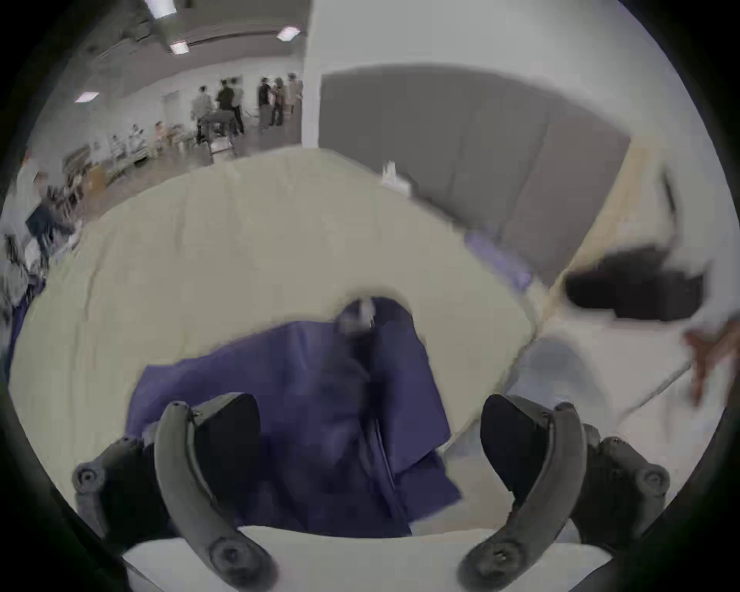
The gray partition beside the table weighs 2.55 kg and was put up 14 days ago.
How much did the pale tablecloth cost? Can't tell from the photo
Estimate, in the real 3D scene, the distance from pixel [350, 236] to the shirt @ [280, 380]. 24.9 centimetres
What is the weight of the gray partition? 2.55 kg
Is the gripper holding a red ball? No, there is no red ball in the gripper.
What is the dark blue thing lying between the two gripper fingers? A piece of fabric, maybe a garment
